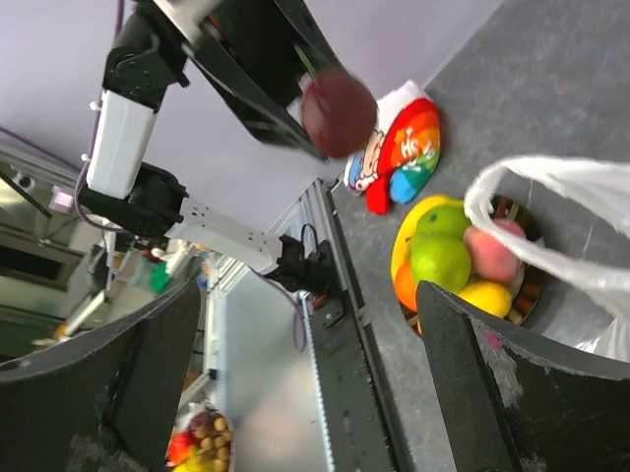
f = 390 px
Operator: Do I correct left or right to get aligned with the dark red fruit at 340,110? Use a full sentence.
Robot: Relative to the end effector, the dark red fruit at 340,110 falls on the right.
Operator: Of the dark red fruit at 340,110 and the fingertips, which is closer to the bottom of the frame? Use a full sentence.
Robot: The fingertips are nearer the bottom of the frame than the dark red fruit at 340,110.
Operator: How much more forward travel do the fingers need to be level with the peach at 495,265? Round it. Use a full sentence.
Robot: Along the gripper's pointing direction, the peach at 495,265 lies ahead of the fingertips by 18 cm.
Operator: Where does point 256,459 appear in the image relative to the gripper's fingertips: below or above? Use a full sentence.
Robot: In the image, point 256,459 is below the gripper's fingertips.
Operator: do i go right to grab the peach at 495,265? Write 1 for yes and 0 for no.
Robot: 1
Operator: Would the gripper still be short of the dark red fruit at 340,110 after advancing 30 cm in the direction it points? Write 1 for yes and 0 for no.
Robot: 0
